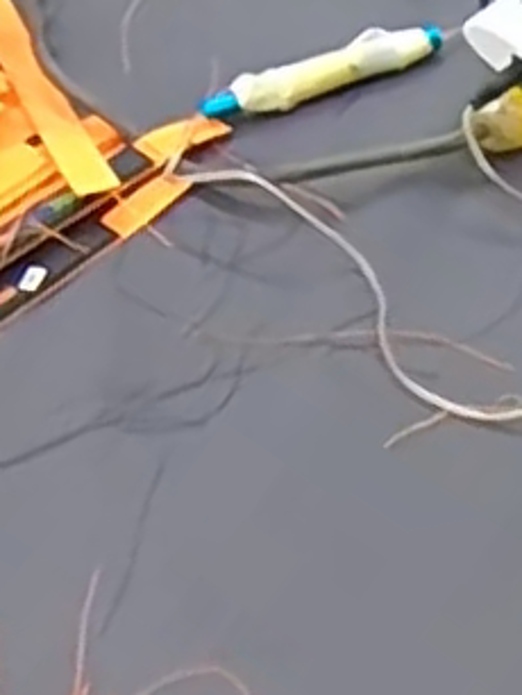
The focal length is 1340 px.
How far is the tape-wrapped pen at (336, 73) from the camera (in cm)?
65.7
